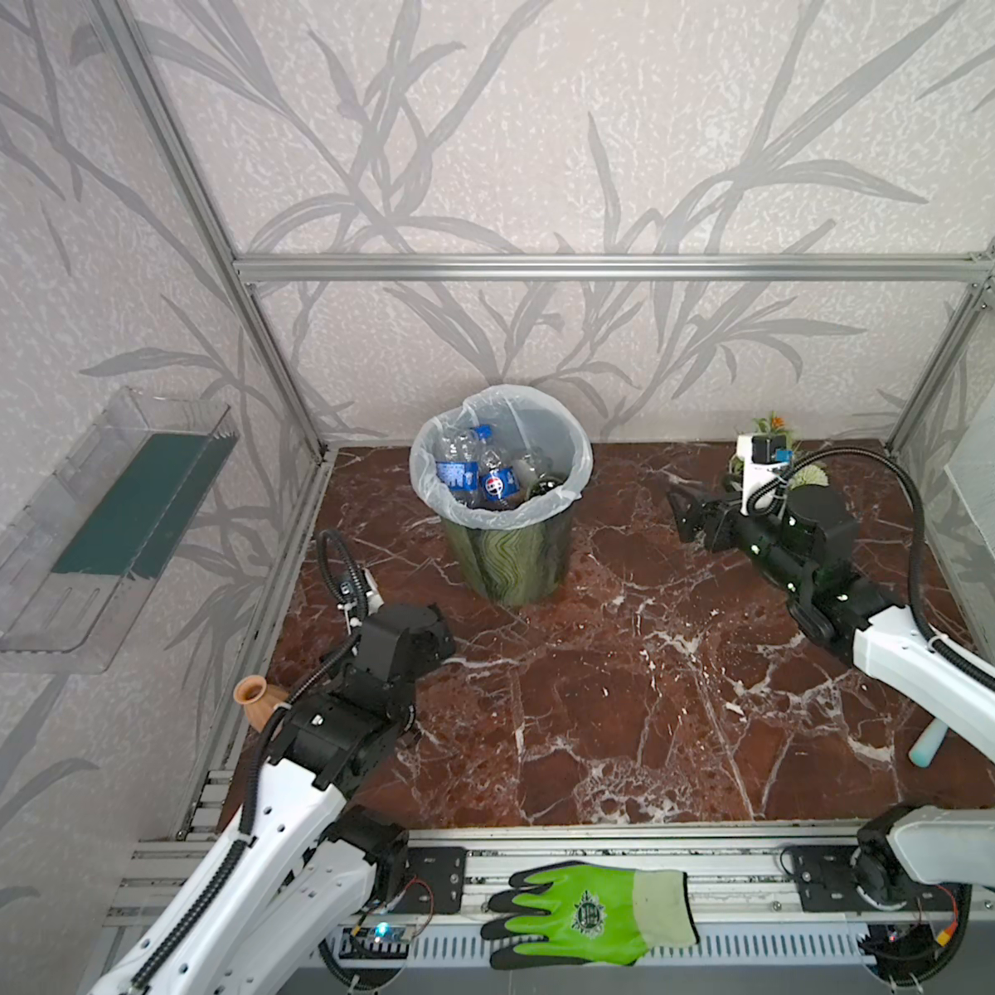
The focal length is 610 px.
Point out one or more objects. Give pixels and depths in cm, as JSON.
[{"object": "blue cap pepsi bottle", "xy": [499, 484], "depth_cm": 91.7}, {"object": "clear plastic bin liner", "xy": [521, 418], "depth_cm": 94.6}, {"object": "green wood-pattern trash bin", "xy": [520, 566], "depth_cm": 90.4}]
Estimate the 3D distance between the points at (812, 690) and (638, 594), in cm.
29.9
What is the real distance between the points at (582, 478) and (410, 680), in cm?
36.3
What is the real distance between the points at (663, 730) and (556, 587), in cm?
28.3
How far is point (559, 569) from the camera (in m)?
0.963
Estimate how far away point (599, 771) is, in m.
0.836
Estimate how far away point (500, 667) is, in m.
0.939
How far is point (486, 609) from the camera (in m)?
0.998
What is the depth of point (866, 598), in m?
0.617
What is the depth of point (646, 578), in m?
1.036
